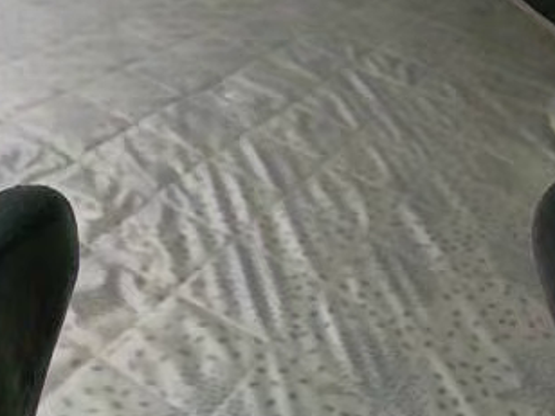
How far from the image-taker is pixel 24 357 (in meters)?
0.084

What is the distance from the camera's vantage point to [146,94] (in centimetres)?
85.4

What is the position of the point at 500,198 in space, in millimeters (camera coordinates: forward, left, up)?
(848, -256, 11)

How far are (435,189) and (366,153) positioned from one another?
0.090 metres

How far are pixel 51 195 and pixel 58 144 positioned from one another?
2.220 ft

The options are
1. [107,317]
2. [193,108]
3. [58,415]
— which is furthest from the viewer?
[193,108]

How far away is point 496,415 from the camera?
0.589 meters

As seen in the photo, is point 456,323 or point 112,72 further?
point 112,72

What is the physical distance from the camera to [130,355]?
21.84 inches

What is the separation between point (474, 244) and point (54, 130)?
0.454 meters

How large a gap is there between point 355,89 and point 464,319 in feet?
1.357

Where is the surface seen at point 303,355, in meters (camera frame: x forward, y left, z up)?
(0.592, -0.020, -0.118)

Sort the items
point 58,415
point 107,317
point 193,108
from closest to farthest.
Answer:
point 58,415 → point 107,317 → point 193,108

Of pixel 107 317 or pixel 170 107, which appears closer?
pixel 107 317

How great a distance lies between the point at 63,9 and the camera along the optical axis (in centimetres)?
98.1

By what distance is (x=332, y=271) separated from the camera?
2.237ft

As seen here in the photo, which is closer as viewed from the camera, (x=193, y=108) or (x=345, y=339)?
(x=345, y=339)

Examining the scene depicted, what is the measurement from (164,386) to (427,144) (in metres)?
0.501

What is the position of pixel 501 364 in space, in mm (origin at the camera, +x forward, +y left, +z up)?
(634, -192, -134)

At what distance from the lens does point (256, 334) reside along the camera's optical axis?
0.599 meters

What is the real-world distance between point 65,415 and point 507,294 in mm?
426

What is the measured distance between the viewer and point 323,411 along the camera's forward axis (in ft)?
1.814

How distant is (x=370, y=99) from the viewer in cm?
96.9
